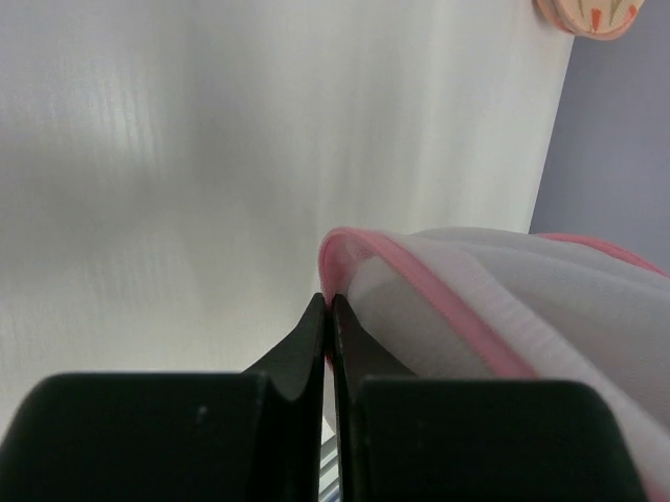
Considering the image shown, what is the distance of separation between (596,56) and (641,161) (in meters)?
0.163

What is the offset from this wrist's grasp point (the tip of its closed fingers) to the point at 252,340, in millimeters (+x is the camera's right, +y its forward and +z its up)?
(-45, 90, -33)

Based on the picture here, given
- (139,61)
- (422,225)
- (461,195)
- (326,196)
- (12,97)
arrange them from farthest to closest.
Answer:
(461,195)
(422,225)
(326,196)
(139,61)
(12,97)

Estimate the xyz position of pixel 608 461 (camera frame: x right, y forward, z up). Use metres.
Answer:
(0.020, 0.030, -0.015)

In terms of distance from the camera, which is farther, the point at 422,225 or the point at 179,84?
the point at 422,225

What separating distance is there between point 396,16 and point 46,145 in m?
0.209

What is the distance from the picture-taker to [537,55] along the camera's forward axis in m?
0.441

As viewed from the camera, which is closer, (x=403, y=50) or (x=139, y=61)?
(x=139, y=61)

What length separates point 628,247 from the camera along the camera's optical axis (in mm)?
615

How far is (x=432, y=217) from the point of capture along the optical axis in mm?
363

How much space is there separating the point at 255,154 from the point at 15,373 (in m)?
0.134

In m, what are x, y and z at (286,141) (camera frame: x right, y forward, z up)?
(-0.026, 0.216, 0.059)

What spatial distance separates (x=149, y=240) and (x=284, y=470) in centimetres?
15.0

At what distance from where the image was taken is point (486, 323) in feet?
0.360

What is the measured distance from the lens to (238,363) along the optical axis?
0.774 ft

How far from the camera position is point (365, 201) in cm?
28.3

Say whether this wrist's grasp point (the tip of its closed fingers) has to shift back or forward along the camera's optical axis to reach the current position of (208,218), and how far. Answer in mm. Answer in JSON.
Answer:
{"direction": "forward", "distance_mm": 44}

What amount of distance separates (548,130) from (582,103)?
0.417 feet

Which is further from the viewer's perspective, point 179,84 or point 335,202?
point 335,202

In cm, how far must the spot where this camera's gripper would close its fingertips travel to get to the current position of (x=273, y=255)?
9.0

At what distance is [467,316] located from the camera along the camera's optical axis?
11.3 centimetres

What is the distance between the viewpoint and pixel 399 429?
32mm

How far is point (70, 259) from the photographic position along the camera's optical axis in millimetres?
154

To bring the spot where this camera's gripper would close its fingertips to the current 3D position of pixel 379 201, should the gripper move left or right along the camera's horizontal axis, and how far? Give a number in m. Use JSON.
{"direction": "right", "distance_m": 0.034}

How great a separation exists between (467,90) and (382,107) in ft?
0.393

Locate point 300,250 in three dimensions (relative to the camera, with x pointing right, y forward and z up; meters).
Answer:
(-0.021, 0.248, 0.002)

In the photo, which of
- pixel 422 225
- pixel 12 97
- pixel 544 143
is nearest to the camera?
pixel 12 97
